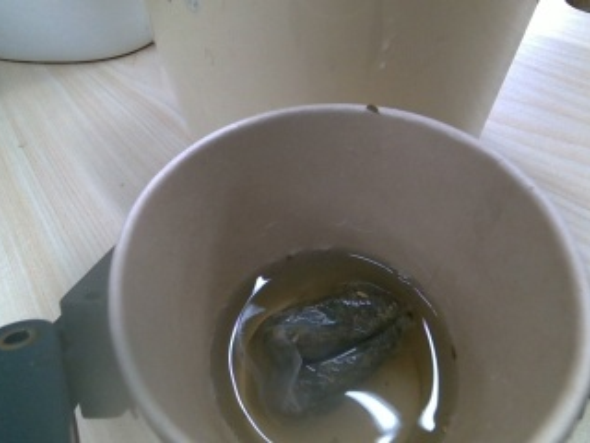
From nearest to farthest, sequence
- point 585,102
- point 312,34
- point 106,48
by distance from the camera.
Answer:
1. point 312,34
2. point 585,102
3. point 106,48

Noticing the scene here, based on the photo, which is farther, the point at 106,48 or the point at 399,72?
the point at 106,48

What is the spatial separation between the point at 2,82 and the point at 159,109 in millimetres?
136

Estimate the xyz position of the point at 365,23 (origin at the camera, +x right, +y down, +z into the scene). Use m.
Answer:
(0.017, -0.047, 0.095)

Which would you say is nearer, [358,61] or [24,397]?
[24,397]

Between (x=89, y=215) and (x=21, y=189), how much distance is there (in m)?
0.048

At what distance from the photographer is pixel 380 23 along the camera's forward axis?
0.313ft

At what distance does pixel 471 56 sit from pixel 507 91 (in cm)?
13.3

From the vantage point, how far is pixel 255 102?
123mm

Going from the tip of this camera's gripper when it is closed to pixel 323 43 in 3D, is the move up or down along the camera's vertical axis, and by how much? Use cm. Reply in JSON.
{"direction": "up", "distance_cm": 5.1}

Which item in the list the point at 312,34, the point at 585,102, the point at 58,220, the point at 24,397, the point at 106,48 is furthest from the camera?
the point at 106,48

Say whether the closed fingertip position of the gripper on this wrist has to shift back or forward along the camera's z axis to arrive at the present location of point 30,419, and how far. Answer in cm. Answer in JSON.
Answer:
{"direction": "back", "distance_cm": 6.6}

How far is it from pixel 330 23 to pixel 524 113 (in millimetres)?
160

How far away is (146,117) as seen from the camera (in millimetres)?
231

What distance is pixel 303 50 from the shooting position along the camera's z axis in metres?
0.103

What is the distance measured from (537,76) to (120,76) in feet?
0.848

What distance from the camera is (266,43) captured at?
0.342ft

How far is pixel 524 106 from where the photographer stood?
8.51 inches

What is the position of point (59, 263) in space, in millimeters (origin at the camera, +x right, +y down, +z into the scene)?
(-101, 18, 167)

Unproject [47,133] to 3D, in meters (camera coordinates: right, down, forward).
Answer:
(-0.147, -0.052, 0.229)

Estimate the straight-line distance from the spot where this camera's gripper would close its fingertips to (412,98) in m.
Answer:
0.051

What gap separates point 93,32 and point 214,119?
187 millimetres

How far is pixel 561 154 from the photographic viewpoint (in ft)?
0.627

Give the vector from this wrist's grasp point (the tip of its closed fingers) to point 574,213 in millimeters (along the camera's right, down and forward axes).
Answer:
(111, -10, 56)

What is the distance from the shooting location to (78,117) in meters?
0.238

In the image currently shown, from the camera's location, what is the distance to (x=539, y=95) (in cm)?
22.1
